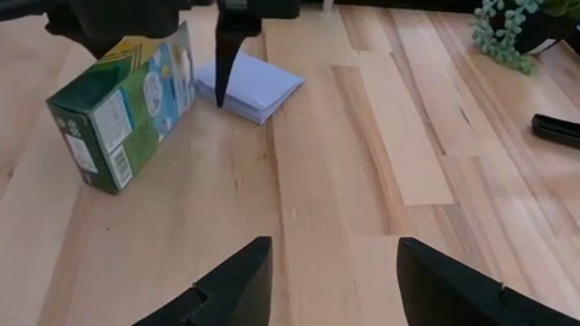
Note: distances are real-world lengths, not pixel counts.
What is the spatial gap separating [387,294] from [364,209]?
6.5 centimetres

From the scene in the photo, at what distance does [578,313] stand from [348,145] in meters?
0.197

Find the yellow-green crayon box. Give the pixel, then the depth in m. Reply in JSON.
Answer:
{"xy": [124, 104], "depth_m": 0.249}

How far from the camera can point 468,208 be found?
0.963ft

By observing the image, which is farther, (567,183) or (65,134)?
(567,183)

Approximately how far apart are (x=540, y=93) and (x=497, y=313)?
430mm

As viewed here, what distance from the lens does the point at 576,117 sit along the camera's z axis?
1.278 ft

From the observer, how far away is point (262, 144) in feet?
1.036

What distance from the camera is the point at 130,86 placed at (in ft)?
0.820

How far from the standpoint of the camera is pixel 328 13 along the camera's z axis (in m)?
0.474

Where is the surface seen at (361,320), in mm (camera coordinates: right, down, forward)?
(42, 93, 226)

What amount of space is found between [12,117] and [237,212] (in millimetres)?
193

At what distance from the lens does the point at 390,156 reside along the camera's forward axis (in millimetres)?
322

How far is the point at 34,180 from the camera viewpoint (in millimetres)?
271

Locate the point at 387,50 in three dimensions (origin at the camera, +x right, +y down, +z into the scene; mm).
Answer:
(106, -122, 432)

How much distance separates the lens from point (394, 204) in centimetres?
28.8

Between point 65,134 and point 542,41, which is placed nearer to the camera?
point 65,134

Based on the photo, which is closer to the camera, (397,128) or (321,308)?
(321,308)
